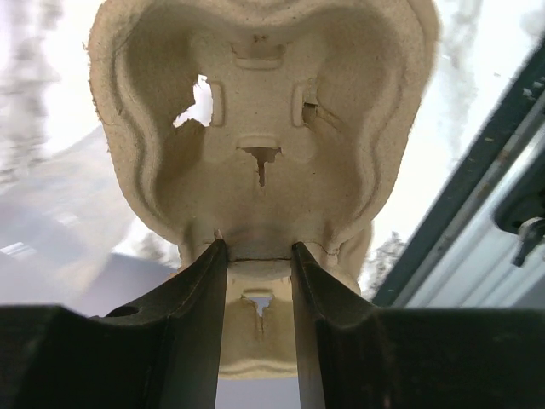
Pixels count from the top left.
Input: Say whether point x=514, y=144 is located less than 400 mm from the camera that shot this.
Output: yes
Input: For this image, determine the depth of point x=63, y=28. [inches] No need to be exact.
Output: approx. 9 in
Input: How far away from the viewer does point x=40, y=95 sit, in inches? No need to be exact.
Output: approx. 10 in
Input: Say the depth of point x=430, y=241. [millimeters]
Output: approx. 292 mm
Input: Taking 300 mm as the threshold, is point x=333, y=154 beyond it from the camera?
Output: no
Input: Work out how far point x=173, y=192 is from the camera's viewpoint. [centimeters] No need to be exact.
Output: approx. 14 cm
